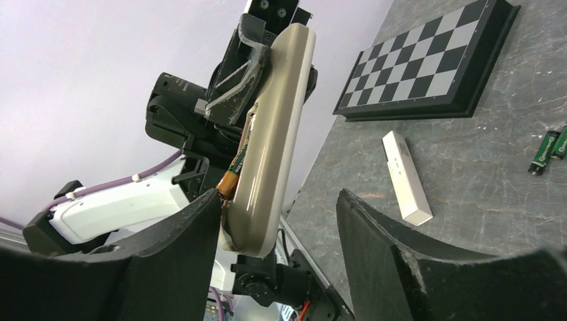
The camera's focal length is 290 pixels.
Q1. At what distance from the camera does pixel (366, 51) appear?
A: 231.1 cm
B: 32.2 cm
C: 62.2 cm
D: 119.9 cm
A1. C

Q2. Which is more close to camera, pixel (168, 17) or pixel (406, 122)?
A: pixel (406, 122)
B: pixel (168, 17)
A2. A

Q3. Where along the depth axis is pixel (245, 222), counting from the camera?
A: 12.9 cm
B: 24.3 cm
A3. A

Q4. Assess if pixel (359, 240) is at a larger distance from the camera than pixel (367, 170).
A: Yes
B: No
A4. B

